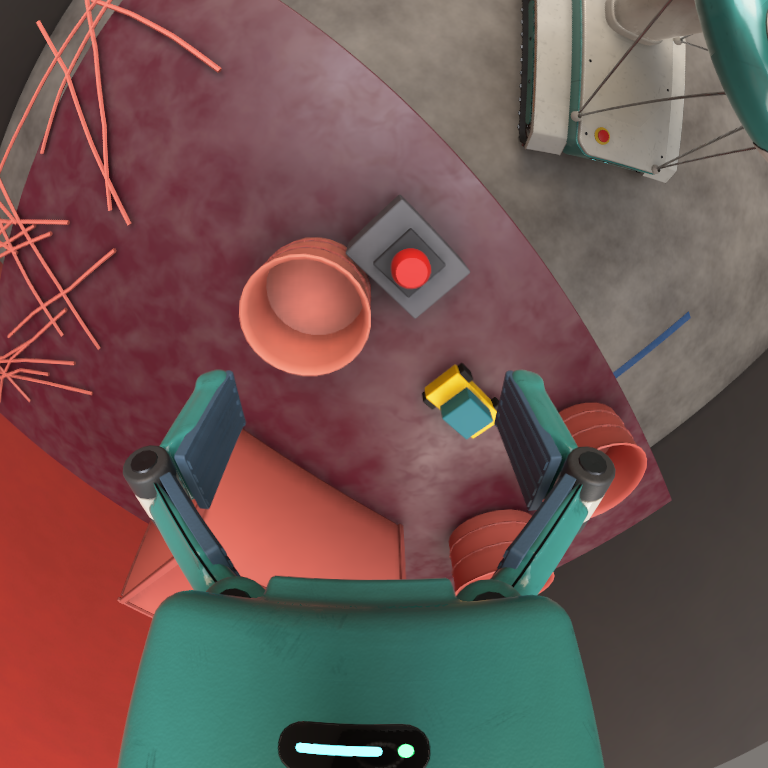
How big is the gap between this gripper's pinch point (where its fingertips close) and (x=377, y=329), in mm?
315

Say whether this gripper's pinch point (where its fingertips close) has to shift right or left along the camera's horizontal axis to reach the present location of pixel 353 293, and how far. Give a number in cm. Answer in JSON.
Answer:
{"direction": "left", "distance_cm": 2.8}

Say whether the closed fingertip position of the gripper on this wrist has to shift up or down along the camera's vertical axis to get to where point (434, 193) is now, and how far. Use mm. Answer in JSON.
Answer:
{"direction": "up", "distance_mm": 199}

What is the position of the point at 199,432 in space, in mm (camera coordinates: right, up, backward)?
(-54, -14, -102)

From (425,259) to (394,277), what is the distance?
0.032 metres

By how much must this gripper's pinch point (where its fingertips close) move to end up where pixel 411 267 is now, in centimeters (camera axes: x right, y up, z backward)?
(3.0, 10.7, -18.6)

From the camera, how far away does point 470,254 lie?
39.1 cm

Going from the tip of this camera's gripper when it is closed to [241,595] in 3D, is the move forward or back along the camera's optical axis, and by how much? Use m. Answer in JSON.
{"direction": "back", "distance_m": 0.076}

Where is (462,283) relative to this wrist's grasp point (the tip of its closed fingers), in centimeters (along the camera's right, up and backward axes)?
(9.4, 11.7, -27.4)

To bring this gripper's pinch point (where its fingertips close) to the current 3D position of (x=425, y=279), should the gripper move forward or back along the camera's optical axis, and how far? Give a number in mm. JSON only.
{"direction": "forward", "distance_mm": 192}

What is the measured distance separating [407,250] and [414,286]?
0.033 m

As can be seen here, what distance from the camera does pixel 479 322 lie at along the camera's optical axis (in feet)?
1.438

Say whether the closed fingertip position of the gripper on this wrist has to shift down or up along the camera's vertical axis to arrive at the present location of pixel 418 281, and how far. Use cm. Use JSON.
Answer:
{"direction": "up", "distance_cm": 9.6}

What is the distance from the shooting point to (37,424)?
538 millimetres

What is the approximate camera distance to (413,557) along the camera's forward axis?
2.451 ft

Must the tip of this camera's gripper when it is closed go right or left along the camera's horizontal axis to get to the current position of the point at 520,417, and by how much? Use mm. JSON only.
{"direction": "right", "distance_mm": 49}

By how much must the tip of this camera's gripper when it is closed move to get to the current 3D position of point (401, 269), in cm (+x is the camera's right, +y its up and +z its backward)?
(2.1, 10.5, -18.7)

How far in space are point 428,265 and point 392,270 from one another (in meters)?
0.032

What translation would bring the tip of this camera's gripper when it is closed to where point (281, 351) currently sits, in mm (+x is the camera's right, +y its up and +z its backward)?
(-101, 38, -249)

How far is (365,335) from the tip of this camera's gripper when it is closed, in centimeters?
22.2
